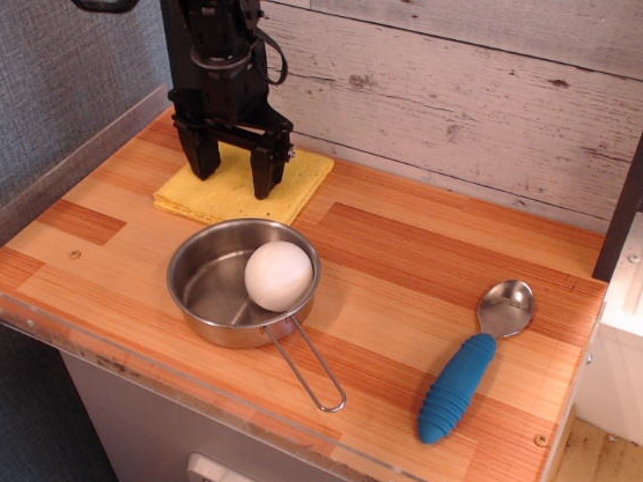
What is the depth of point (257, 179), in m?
0.53
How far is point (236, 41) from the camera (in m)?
0.47
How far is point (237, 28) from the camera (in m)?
0.46
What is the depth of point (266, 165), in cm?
51.4
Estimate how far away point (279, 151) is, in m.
0.51
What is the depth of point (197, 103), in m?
0.52
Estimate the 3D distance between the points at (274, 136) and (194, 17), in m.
0.10
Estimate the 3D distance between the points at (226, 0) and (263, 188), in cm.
13.7
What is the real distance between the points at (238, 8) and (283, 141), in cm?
9.5
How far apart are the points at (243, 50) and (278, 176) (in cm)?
10.4
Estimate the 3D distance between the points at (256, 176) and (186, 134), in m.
0.06
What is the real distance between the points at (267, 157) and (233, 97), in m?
0.05
